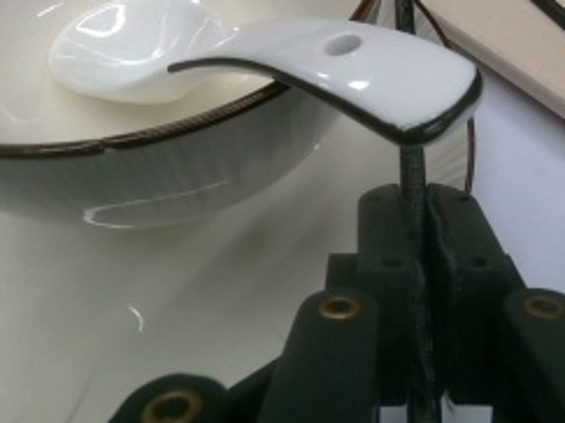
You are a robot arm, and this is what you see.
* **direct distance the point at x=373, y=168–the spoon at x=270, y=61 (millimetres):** 82
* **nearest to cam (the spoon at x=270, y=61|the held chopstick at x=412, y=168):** spoon
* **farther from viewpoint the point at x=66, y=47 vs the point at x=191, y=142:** point at x=66, y=47
